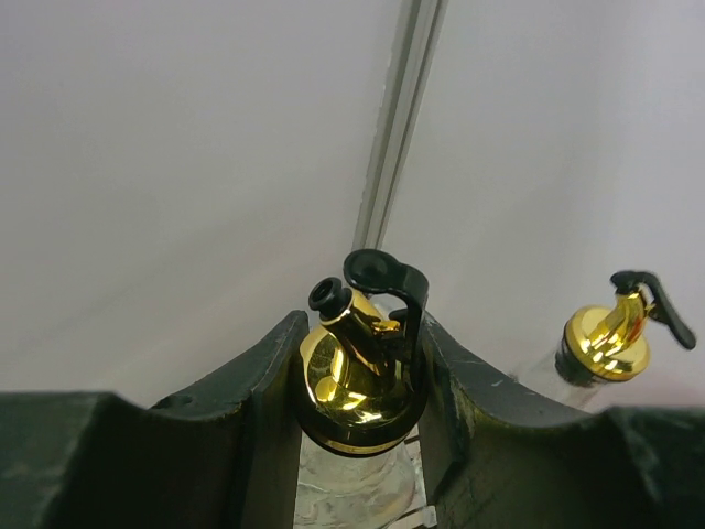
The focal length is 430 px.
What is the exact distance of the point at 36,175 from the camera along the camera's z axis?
0.234 metres

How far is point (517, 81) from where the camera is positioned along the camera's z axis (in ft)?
1.258

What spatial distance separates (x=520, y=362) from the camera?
56.2 centimetres

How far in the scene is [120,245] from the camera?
1.005ft

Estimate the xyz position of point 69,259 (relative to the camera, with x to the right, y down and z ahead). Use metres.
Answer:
(-0.190, -0.004, 0.281)

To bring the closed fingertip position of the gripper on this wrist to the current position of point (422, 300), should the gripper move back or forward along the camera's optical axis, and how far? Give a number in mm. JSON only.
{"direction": "back", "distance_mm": 41}

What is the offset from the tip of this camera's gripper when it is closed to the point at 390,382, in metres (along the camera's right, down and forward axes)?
(0.007, 0.011, -0.039)

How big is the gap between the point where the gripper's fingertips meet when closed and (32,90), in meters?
0.201

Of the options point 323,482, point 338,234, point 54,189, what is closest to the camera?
point 323,482

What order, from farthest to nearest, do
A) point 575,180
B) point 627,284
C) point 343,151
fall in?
point 343,151
point 575,180
point 627,284

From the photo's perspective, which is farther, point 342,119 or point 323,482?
point 342,119

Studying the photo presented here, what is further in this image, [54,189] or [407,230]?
[407,230]

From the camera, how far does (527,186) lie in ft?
1.412

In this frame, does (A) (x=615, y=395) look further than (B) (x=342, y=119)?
Yes

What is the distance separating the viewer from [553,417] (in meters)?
0.040

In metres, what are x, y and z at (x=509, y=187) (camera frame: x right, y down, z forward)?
(0.157, -0.080, 0.445)

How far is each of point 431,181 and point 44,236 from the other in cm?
38.3

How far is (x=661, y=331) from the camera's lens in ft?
1.356

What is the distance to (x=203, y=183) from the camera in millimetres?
332

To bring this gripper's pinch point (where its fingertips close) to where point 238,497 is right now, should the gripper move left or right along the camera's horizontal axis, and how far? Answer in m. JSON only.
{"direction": "left", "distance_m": 0.019}

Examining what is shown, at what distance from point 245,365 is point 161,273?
29.7 centimetres

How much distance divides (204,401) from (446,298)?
54.6cm

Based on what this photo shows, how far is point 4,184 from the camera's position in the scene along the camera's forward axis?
8.84 inches

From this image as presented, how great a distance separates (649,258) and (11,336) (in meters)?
0.507

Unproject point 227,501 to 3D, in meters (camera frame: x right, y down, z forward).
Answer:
(-0.020, 0.035, 0.064)

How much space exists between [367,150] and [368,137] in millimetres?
19

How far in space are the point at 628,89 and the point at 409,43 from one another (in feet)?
0.636
